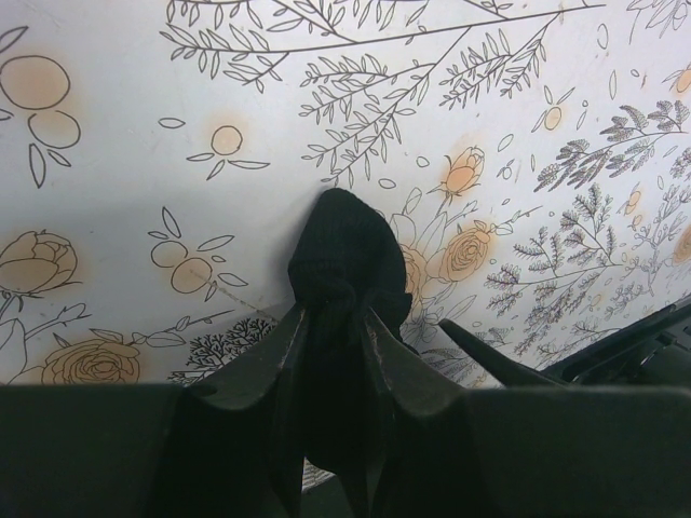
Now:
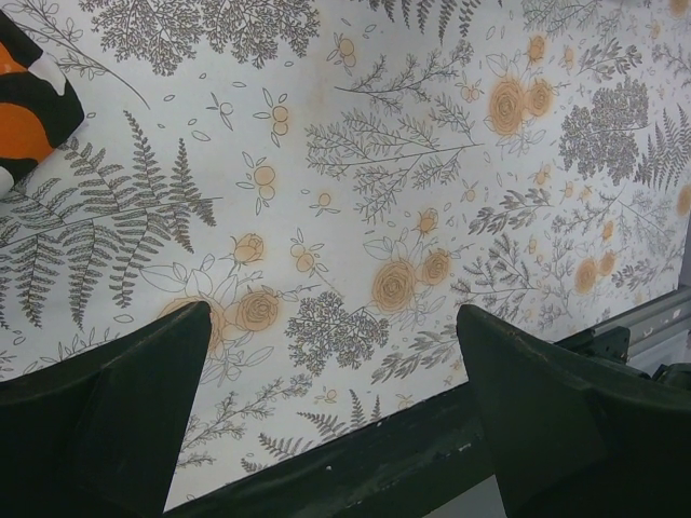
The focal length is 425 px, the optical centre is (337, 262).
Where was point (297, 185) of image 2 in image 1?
[145, 106]
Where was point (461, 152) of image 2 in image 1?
[555, 24]
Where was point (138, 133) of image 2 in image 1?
out of view
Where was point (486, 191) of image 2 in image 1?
[583, 109]
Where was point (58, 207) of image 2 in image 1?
out of view
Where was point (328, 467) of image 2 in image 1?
out of view
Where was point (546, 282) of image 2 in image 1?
[636, 253]
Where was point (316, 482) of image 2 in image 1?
out of view
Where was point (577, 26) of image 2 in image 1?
out of view
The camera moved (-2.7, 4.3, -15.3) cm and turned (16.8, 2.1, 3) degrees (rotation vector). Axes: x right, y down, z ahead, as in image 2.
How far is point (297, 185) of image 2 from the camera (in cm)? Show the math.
Match in image 1: (145, 106)
Lens distortion: small
With the camera's turn undone = (145, 106) rotated by (-16.8, -2.1, -3) degrees = (133, 246)
Disparity in x = 133 − 297 = -164 px
Pixels from centre = 133 − 337 = -204 px
Depth = (focal length × move right − pixels from centre × move ahead) ÷ disparity = (425 × (-2.7) − (-204) × (-15.3)) ÷ (-164) = (-1147.5 − 3121.2) ÷ (-164) = -4268.7 ÷ (-164) = 26.0 cm
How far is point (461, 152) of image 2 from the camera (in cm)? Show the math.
Match in image 1: (555, 24)
Lens distortion: small
With the camera's turn undone = (555, 24) rotated by (-16.8, -2.1, -3) degrees = (505, 162)
Disparity in x = 505 − 461 = 44 px
Pixels from centre = 505 − 337 = 168 px
Depth = (focal length × move right − pixels from centre × move ahead) ÷ disparity = (425 × (-2.7) − 168 × (-15.3)) ÷ 44 = (-1147.5 − (-2570.4)) ÷ 44 = 1422.9 ÷ 44 = 32.3 cm
